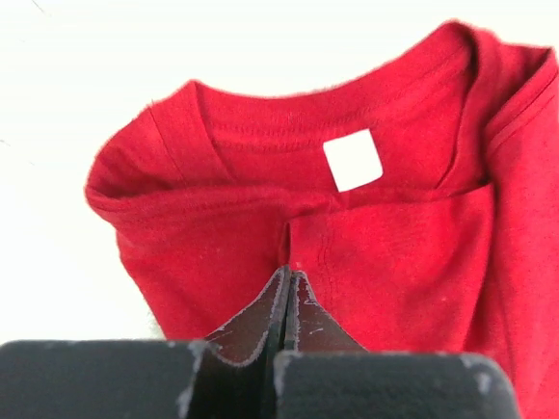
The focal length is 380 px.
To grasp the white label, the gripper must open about 28 millimeters.
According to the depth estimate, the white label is 200 millimeters from the camera.
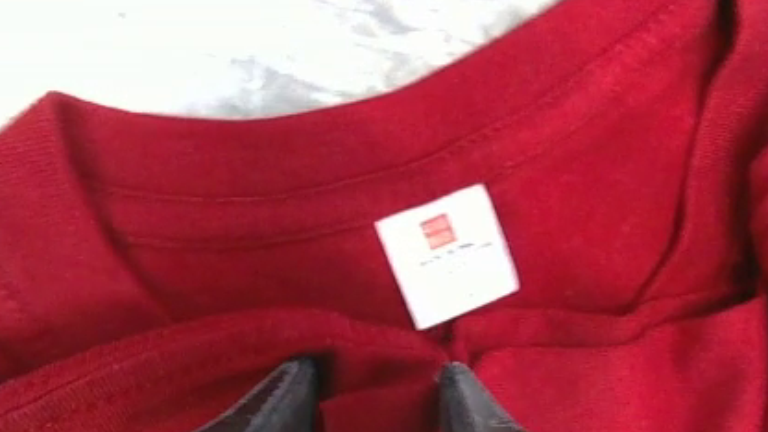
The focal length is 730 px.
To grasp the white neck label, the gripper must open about 26 millimeters.
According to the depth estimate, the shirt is 165 millimeters from the camera.
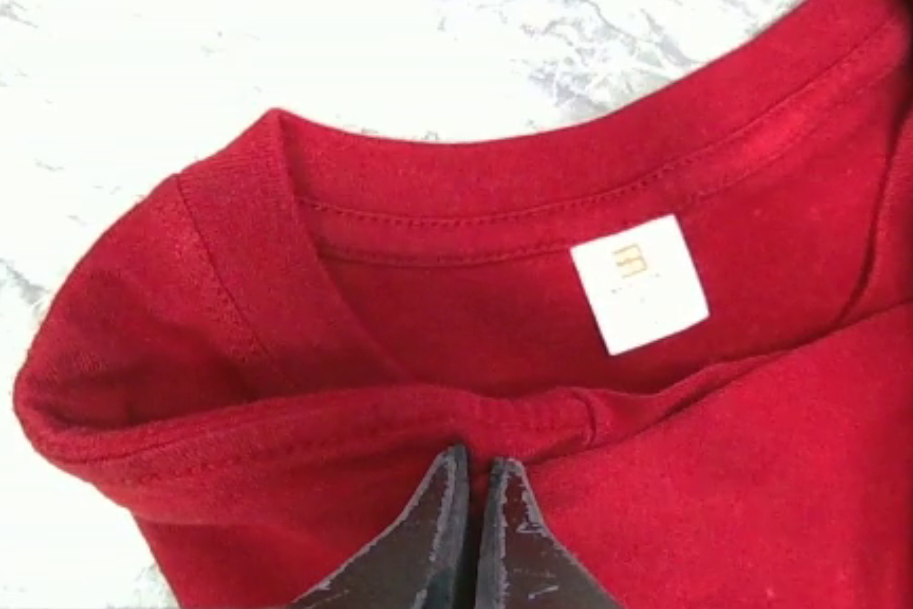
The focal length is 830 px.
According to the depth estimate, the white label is 176 millimeters from the camera.
